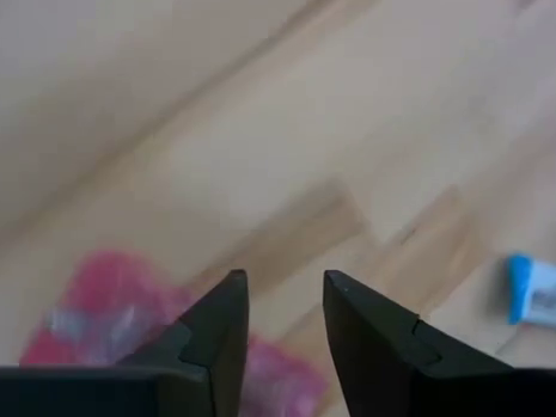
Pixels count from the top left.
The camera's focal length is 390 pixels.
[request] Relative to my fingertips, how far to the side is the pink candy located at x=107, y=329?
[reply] 6.5 cm to the left.
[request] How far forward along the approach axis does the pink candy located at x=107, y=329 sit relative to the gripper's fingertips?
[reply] 2.6 cm.
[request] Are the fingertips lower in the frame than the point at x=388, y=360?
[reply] No.
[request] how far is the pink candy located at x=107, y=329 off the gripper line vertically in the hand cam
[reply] 3.4 cm down.
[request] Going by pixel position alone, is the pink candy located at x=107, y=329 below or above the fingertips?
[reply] Below.
